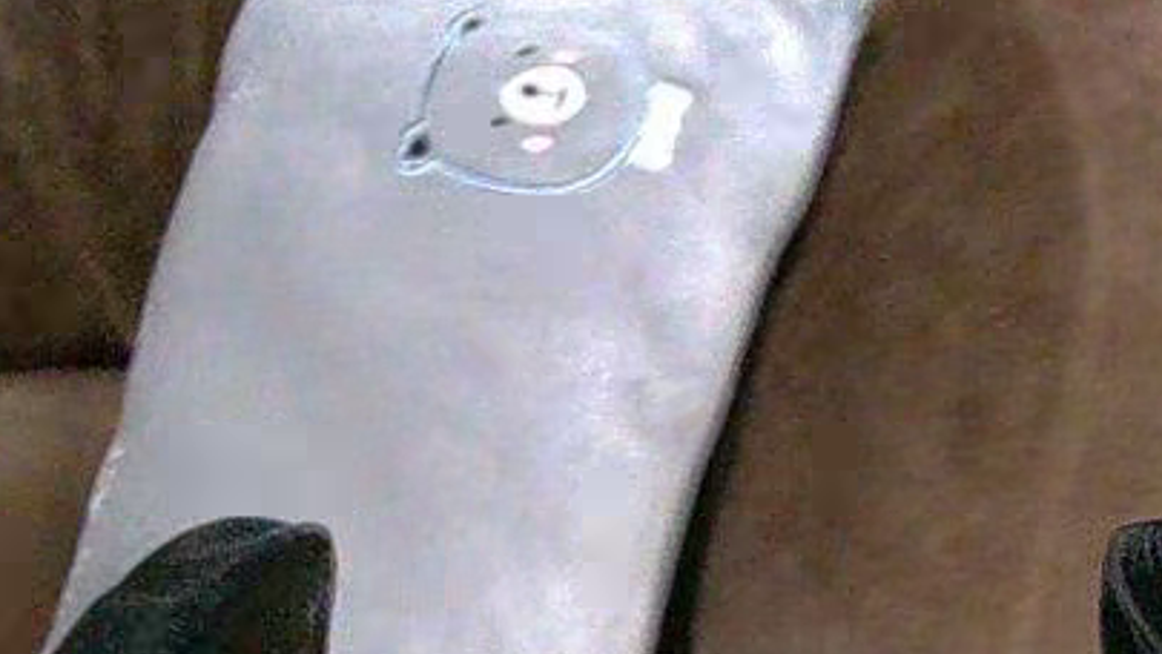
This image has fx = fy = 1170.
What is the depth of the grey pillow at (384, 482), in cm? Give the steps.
Physical size ≈ 21.2 cm
Endpoints: (124, 416), (672, 557)
Apparent size = √((672 - 124)² + (557 - 416)²) = 566 px
Distance from the camera = focal length · physical size / apparent size = 1170 · 21.2 / 566 = 43.8 cm
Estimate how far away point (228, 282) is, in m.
0.428
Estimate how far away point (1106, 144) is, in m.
0.370
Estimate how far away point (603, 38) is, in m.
0.409
